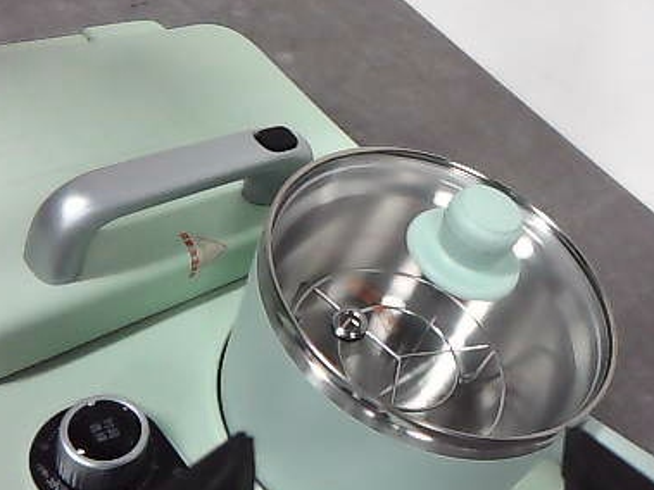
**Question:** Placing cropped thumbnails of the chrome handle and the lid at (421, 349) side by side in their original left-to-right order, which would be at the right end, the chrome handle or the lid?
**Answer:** the lid

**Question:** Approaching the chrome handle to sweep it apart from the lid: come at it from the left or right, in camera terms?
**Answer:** right

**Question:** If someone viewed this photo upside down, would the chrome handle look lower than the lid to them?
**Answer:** yes

